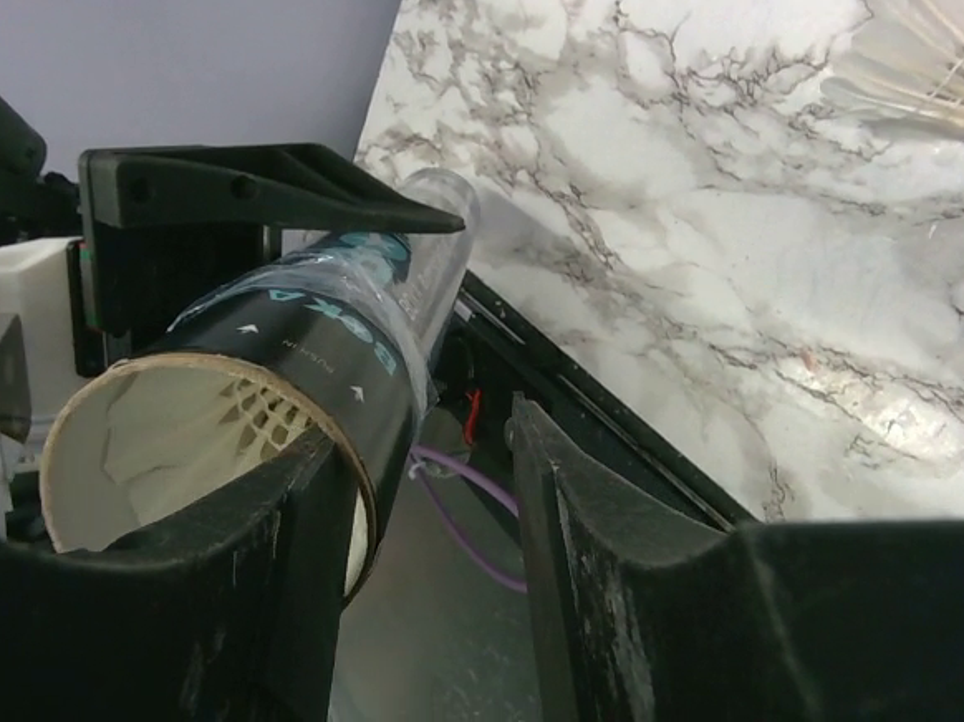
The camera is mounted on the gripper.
Determine the left-right offset of the white shuttlecock located at (913, 63) from the fingertips. Reply in plain English.
Laterally, the white shuttlecock located at (913, 63) lies away from the gripper tips by 0.217 m right.
